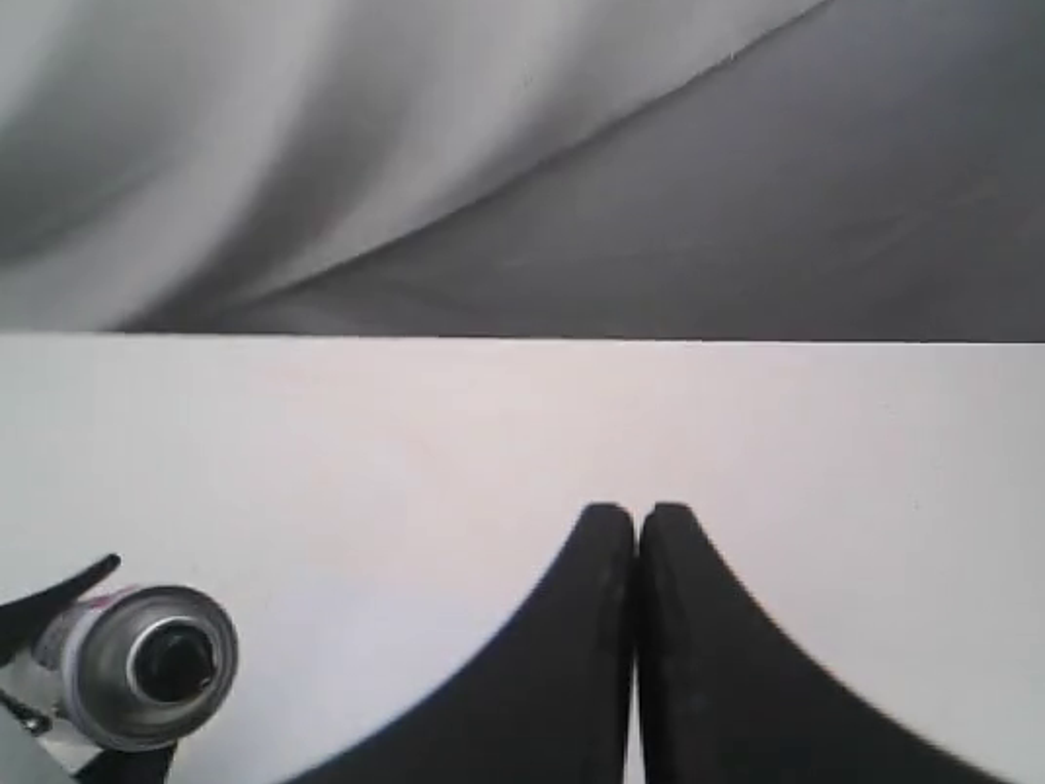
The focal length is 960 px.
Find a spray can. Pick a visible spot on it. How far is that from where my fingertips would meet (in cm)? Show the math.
Where the fingertips would meet: pixel (634, 625), depth ≈ 12.0 cm
Spray can: pixel (137, 666), depth ≈ 34.8 cm
Forward = object depth - fingertip depth = 34.8 - 12.0 = 22.8 cm
Right of the fingertips ≈ -17.6 cm
Down from the fingertips ≈ 7.8 cm
Total distance = sqrt(forward^2 + right^2 + down^2) = sqrt(22.8^2 + (-17.6)^2 + 7.8^2) = 29.8 cm
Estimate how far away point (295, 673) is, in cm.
52.4
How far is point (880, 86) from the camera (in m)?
0.777
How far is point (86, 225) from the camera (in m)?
1.038
